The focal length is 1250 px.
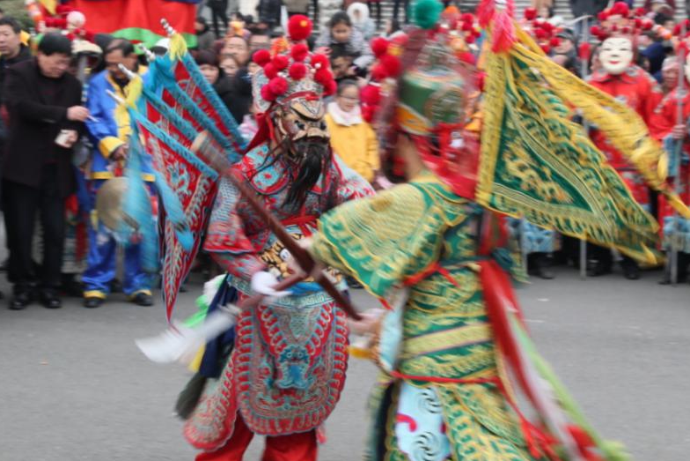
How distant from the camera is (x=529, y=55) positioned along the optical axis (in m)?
3.63

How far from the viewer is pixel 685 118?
33.7ft

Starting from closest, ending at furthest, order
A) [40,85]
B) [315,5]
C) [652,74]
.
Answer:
[40,85] < [652,74] < [315,5]

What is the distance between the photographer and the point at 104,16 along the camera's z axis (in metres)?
13.5

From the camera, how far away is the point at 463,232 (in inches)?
152

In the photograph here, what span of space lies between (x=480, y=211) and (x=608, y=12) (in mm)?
7269

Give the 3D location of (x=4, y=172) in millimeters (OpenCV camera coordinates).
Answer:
(-2424, -414, 8890)

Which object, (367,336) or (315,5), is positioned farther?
(315,5)

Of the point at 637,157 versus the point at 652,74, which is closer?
the point at 637,157

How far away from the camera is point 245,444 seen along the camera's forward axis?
560cm

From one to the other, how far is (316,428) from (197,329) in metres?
0.97

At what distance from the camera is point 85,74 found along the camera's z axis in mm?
9466

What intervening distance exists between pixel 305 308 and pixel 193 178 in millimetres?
730

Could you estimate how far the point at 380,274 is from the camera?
383 centimetres

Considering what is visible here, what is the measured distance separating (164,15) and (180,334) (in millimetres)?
9618

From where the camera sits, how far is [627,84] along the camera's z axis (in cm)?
1066

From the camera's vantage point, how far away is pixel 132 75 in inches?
216

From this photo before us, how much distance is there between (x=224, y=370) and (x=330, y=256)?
5.69 ft

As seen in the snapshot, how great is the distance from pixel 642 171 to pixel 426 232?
66cm

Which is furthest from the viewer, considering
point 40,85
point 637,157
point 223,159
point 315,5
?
point 315,5

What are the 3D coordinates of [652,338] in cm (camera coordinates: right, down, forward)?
(207, 72, 845)

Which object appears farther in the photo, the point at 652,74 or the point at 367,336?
the point at 652,74

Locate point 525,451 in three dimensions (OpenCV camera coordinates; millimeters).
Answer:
(552, 674, 3834)
